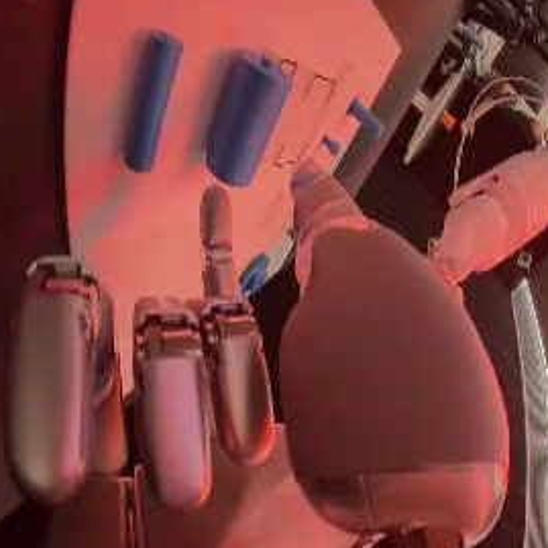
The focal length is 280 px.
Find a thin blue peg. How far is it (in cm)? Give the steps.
Pixel: (153, 102)
Opposite edges: (133, 169), (167, 35)
Size in the image = sqrt((167 - 133)^2 + (169 - 35)^2) = 138 px
Physical size: about 4.9 cm
Distance from the camera = focal length * physical size / size in the image = 280 * 4.9 / 138 = 9.9 cm
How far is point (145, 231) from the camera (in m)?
0.165
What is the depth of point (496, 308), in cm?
202.0
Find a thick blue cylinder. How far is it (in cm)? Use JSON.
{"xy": [245, 119], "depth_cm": 13.9}
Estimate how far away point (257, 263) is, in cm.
38.3
